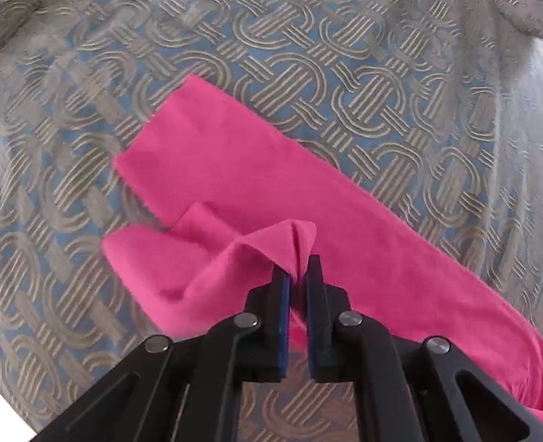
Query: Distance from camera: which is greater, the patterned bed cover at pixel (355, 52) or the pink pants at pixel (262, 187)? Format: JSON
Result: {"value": "patterned bed cover"}
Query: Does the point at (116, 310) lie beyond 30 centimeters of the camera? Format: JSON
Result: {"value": false}
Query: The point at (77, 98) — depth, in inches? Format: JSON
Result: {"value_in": 7.8}
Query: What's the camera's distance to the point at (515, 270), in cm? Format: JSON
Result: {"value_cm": 24.8}
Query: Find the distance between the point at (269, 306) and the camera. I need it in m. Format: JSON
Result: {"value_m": 0.093}
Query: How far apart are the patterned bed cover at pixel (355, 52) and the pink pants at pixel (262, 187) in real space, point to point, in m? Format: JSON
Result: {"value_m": 0.180}
